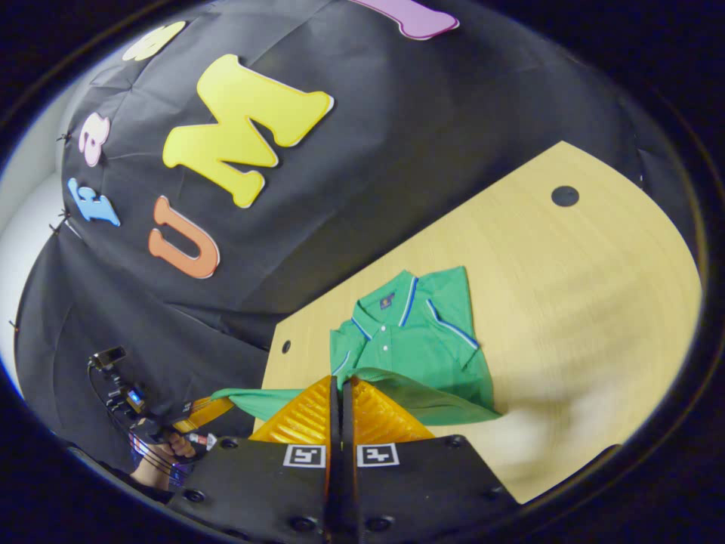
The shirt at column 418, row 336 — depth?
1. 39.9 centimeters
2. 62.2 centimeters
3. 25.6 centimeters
1

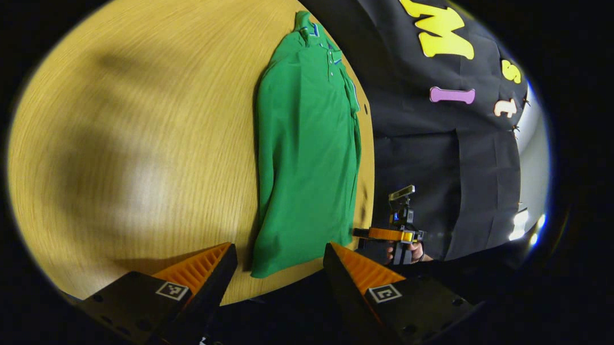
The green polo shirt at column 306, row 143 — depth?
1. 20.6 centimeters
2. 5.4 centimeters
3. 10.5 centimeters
1

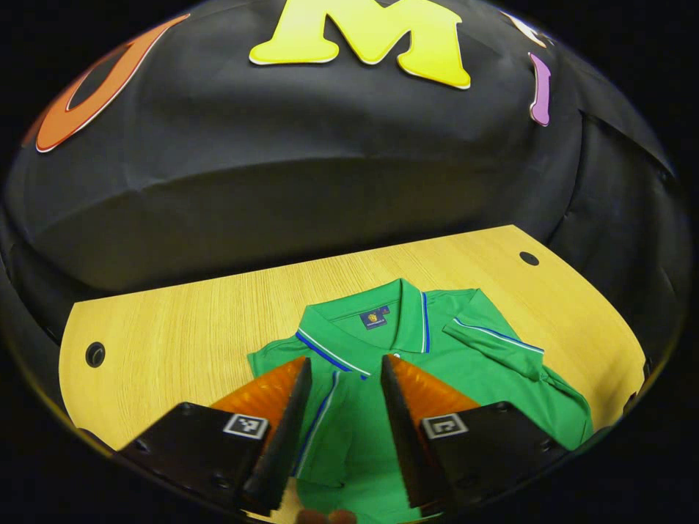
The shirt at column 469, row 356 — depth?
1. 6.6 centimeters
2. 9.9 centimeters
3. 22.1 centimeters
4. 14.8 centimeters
3

